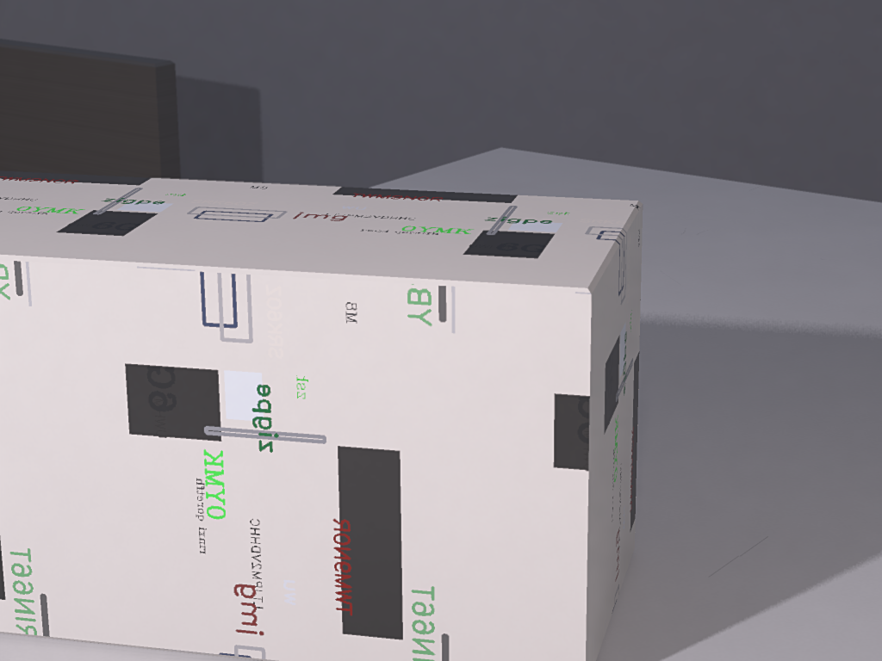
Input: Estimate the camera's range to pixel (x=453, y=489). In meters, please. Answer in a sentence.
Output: Its depth is about 0.34 meters.
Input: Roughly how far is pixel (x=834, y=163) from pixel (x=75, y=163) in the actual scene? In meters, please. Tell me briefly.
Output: 1.22 meters
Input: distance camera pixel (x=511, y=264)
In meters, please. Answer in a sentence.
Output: It's about 0.34 meters away.
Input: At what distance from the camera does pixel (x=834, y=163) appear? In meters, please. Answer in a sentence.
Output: It's roughly 3.06 meters from the lens.
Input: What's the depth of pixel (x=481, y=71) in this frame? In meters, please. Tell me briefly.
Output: Maybe 3.09 meters.
